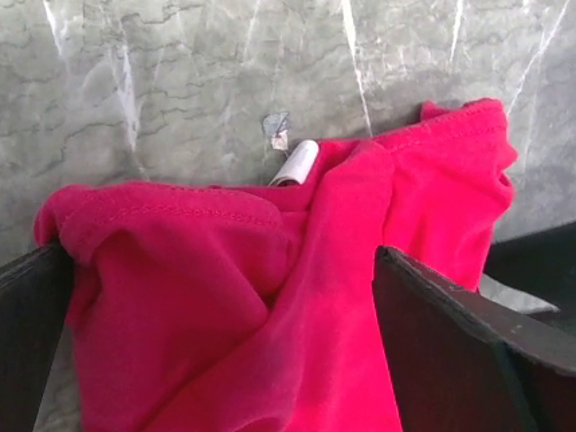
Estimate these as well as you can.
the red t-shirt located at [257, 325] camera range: 16.4 centimeters
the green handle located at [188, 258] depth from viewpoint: not visible
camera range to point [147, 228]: 13.9 centimeters
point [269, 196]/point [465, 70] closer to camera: point [269, 196]
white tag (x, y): [296, 161]
